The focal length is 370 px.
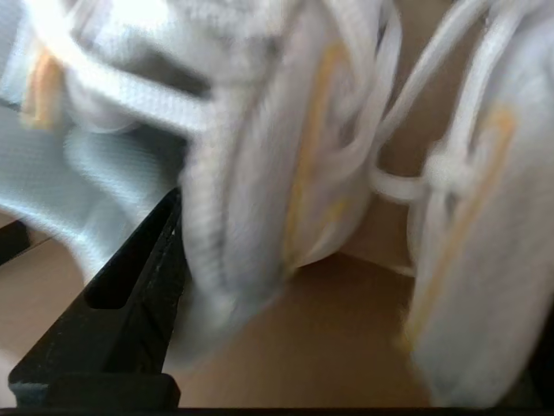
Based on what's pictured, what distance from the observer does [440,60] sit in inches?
5.13

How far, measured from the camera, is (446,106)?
0.138 meters

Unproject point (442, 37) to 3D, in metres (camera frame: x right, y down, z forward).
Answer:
(0.058, -0.060, 0.125)

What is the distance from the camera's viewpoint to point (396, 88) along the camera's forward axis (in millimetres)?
141

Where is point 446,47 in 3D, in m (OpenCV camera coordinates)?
(0.060, -0.057, 0.127)

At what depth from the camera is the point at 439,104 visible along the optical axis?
5.43 inches

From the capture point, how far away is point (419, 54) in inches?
5.21

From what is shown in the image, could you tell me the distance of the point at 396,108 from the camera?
0.145 metres

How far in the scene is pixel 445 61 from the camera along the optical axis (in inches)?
5.12

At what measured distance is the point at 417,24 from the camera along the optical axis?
12.8cm
